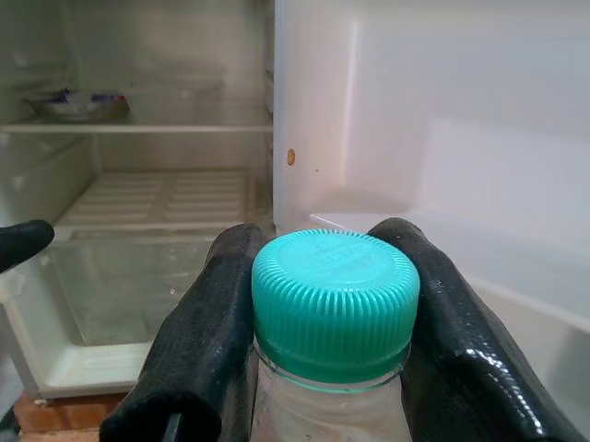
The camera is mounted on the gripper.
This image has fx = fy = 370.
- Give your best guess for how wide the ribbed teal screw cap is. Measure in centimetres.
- ~2.9 centimetres
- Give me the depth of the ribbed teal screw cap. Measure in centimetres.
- ~6.1 centimetres
